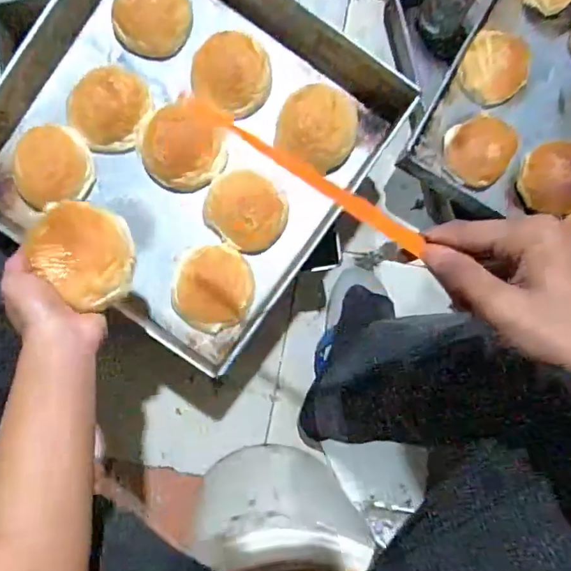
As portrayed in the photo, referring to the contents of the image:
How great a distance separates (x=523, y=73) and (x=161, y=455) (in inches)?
31.30

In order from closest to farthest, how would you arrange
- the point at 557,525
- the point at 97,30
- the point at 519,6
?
the point at 557,525
the point at 97,30
the point at 519,6

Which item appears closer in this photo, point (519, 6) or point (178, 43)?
point (178, 43)

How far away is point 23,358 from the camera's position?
0.372 metres

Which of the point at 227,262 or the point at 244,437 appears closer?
the point at 227,262

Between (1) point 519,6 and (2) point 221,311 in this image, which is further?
(1) point 519,6

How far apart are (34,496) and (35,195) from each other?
39.7 cm

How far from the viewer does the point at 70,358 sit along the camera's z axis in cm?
38.6

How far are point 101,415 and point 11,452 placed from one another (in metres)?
0.491

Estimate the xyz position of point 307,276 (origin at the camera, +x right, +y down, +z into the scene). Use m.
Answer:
(0.033, -0.013, 0.813)

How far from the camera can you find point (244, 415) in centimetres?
81.4

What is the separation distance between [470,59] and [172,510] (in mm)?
821

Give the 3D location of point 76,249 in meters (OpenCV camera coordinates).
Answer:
(-0.180, -0.030, 0.415)

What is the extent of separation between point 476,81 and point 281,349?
1.586ft

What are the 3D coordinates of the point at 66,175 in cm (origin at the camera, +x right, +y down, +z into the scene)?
(-27.4, -13.7, 60.7)

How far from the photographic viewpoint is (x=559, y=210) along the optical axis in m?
0.771

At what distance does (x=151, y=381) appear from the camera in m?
0.816

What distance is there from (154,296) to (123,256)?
0.874 ft

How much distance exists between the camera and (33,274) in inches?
15.89

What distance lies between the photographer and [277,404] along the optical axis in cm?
81.7

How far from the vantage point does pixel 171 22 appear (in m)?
0.627

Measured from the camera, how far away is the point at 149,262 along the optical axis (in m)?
0.689

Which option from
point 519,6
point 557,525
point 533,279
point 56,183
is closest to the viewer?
point 533,279
